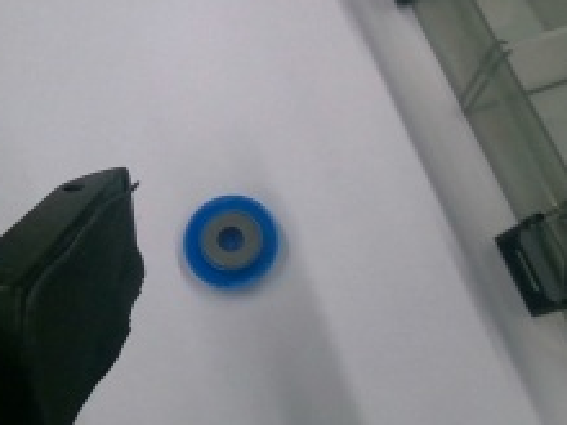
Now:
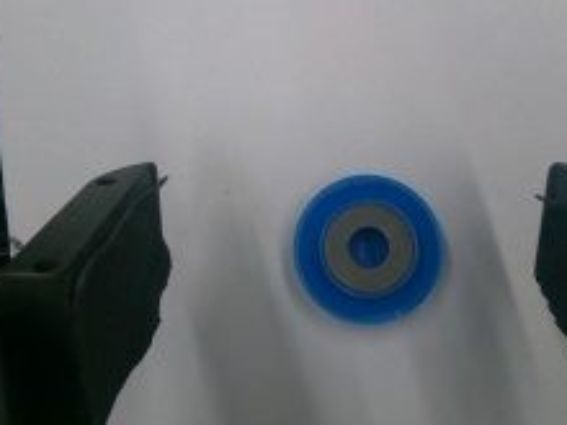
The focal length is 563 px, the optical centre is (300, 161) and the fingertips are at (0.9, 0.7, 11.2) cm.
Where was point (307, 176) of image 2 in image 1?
[191, 198]
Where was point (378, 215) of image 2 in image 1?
[236, 218]
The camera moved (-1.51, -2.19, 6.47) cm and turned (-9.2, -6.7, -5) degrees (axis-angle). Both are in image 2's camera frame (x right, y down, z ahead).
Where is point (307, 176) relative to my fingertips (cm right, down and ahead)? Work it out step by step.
Match in image 1: (191, 198)
Lens distortion: small
With the camera's turn undone = (191, 198) rotated by (9.2, 6.7, 5) degrees = (259, 101)
Parallax in y = 101 - 176 = -75 px
Pixels from centre = 101 - 161 = -60 px
Depth = (focal length * move down - pixels from centre * move ahead) / parallax = (563 * (-2.19) - (-60) * 6.47) / (-75) = (-1232.97 - (-388.2)) / (-75) = -844.77 / (-75) = 11.3 cm
Right of the camera = (x - centre x) * depth / focal length = (307 - 300) * 11.3 / 563 = 0.1 cm
Down from the camera = (y - centre y) * depth / focal length = (176 - 161) * 11.3 / 563 = 0.3 cm
Offset = (right, down, depth) - fingertips = (0.1, 0.3, 11.3) - (0.9, 0.7, 11.2) = (-0.8, -0.4, 0.1) cm
Between the fingers? yes
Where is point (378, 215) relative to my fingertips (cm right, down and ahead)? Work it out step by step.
Match in image 1: (236, 218)
Lens distortion: small
With the camera's turn undone = (236, 218) rotated by (9.2, 6.7, 5) degrees = (302, 124)
Parallax in y = 124 - 215 = -91 px
Pixels from centre = 124 - 161 = -37 px
Depth = (focal length * move down - pixels from centre * move ahead) / parallax = (563 * (-2.19) - (-37) * 6.47) / (-91) = (-1232.97 - (-239.39)) / (-91) = -993.58 / (-91) = 10.9 cm
Right of the camera = (x - centre x) * depth / focal length = (378 - 300) * 10.9 / 563 = 1.5 cm
Down from the camera = (y - centre y) * depth / focal length = (215 - 161) * 10.9 / 563 = 1.0 cm
Offset = (right, down, depth) - fingertips = (1.5, 1.0, 10.9) - (0.9, 0.7, 11.2) = (0.6, 0.3, -0.3) cm
Between the fingers? yes
